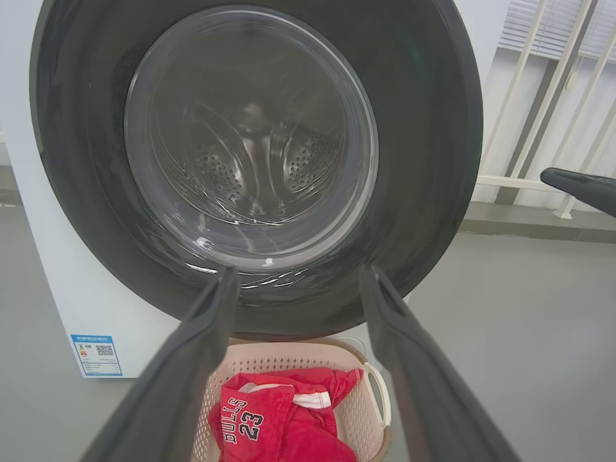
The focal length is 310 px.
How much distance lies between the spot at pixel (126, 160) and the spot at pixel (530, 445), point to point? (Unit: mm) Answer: 905 millimeters
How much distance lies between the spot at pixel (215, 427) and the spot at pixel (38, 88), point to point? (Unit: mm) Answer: 501 millimeters
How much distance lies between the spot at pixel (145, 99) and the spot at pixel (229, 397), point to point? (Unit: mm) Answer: 431 millimeters
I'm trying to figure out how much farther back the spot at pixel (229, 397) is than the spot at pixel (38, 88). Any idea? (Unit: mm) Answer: 114 millimeters
